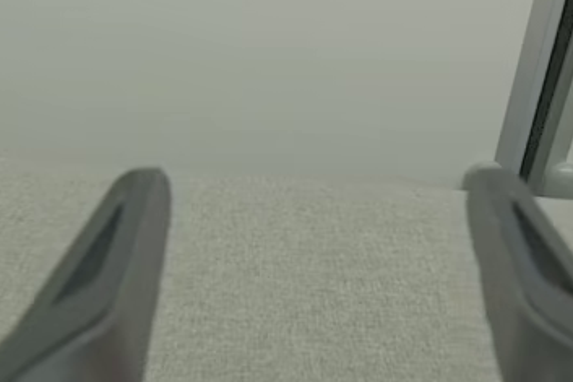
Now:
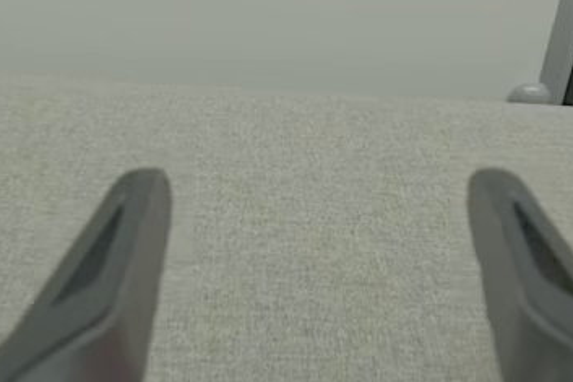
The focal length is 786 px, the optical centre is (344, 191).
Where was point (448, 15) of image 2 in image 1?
[406, 94]
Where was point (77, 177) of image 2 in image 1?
[22, 269]
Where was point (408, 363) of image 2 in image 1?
out of view
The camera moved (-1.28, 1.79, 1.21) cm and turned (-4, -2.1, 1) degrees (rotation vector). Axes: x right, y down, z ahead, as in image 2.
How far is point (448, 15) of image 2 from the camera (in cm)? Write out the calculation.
Same point in image 1: (406, 94)
Lens distortion: small
With the camera's turn undone = (406, 94) rotated by (4, 2.1, -1) degrees = (434, 36)
Parallax in y = 36 - 15 = 21 px
Pixels from centre = 36 - 191 = -155 px
Depth = (focal length * move down - pixels from centre * move ahead) / parallax = (786 * 1.79 - (-155) * 1.21) / 21 = (1406.94 - (-187.55)) / 21 = 1594.49 / 21 = 75.9 cm
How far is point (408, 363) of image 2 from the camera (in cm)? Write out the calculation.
Same point in image 1: out of view, so can't triangulate
Depth ≈ 24.6 cm
